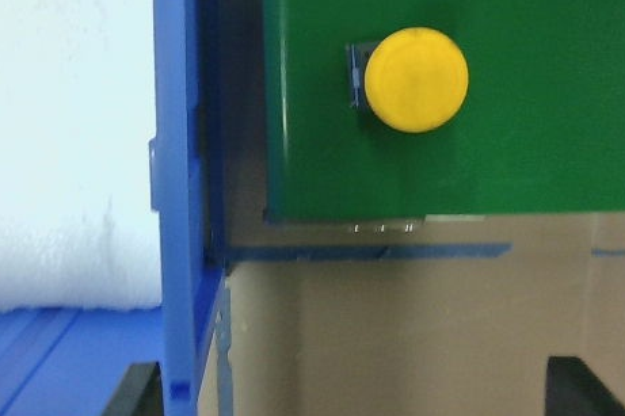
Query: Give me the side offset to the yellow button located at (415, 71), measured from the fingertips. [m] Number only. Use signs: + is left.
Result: -0.036
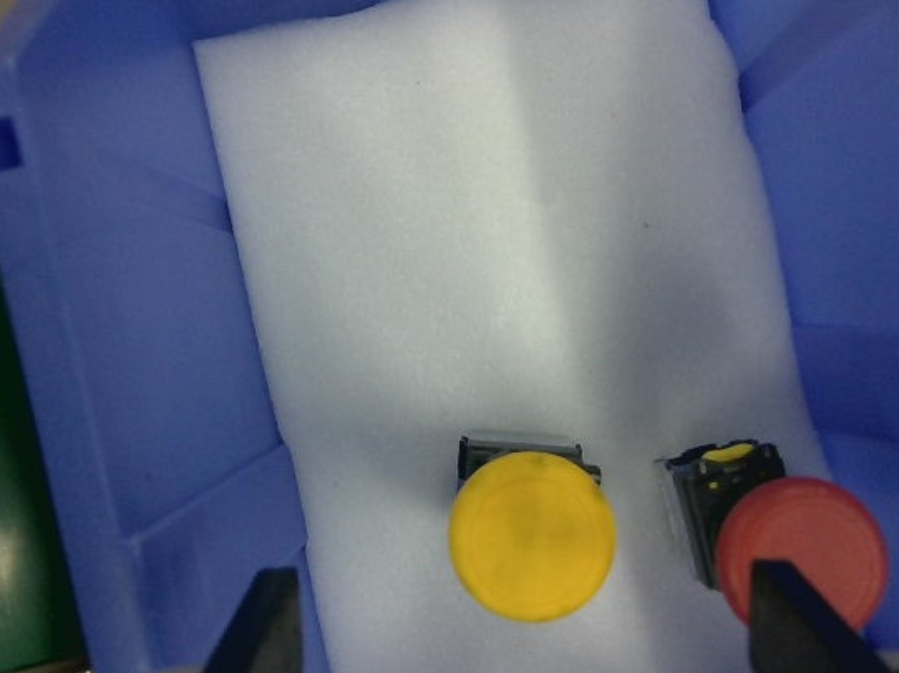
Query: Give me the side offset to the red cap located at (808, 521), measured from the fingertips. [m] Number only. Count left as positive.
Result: -0.069
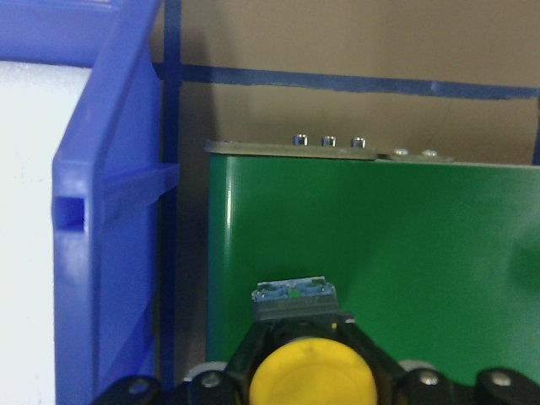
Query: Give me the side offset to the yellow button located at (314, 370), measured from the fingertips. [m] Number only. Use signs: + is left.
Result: -0.001
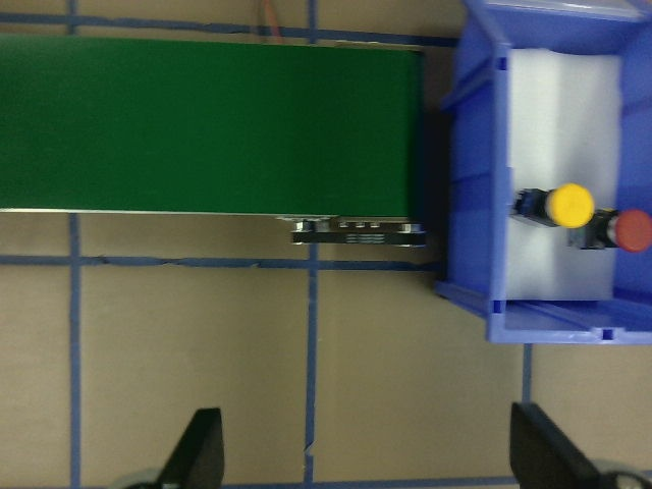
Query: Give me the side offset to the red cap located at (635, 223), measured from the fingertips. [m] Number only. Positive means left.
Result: -0.262
